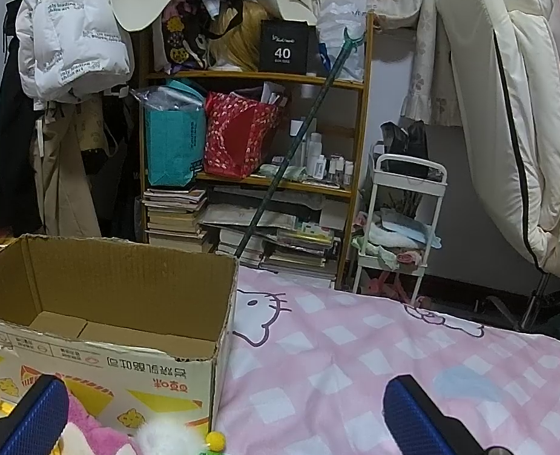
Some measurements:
The vector from the surface at (121, 389) to the surface at (263, 27) has a length of 1.05 m.
Between the surface at (281, 206) and the surface at (121, 389), the object deeper in the scene is the surface at (281, 206).
The depth of the surface at (502, 242) is 1.30 m.
The z-distance from the camera to the surface at (505, 132) is 0.68 m.
The depth of the surface at (255, 259) is 1.23 m.
Comparing the surface at (263, 27) and the surface at (295, 92), the more distant object is the surface at (295, 92).
The surface at (502, 242) lies at a distance from the surface at (255, 259) of about 0.98 m.
